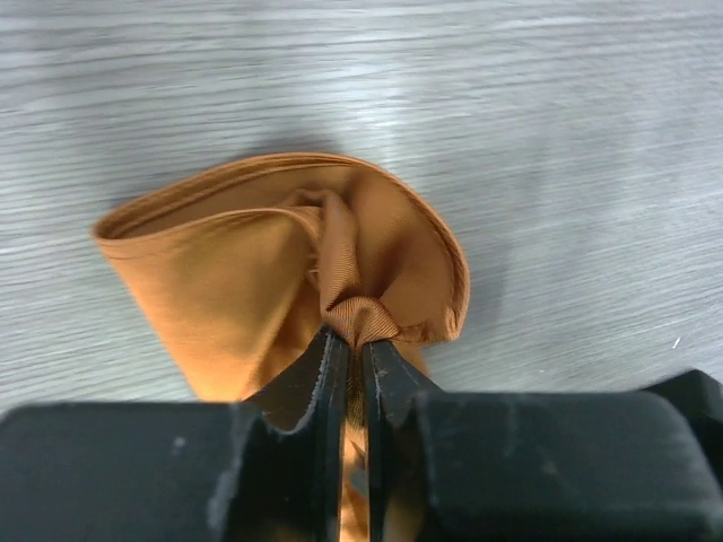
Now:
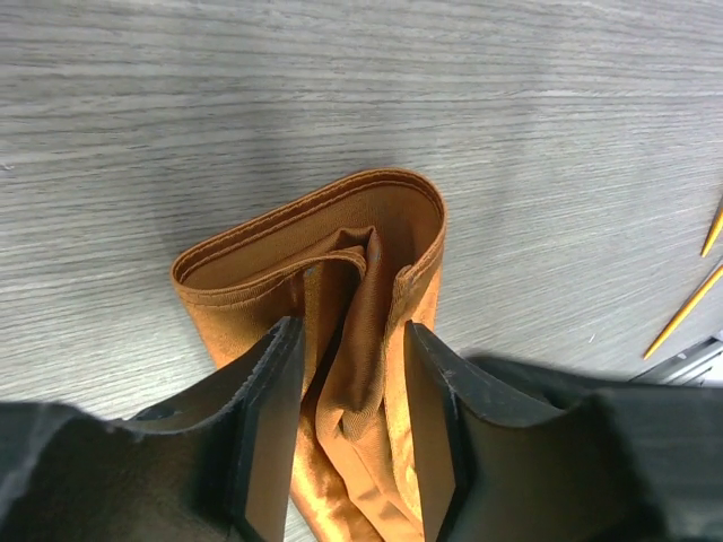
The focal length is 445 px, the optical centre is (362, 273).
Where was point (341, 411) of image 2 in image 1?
hidden
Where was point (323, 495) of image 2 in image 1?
hidden
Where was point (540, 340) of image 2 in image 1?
[593, 342]
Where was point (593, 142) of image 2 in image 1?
[630, 84]
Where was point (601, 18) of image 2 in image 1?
out of view
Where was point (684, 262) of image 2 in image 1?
out of view
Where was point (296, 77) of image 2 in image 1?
[181, 23]
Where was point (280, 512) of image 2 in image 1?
on the gripper
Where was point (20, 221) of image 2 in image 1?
out of view
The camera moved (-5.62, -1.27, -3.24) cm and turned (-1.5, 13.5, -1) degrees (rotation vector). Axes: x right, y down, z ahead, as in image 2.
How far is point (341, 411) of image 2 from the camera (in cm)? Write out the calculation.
In image 1: hidden, so can't triangulate
Depth by eye ≈ 17.9 cm
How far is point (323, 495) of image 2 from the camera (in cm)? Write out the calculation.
In image 1: hidden, so can't triangulate
Depth by eye ≈ 23.1 cm
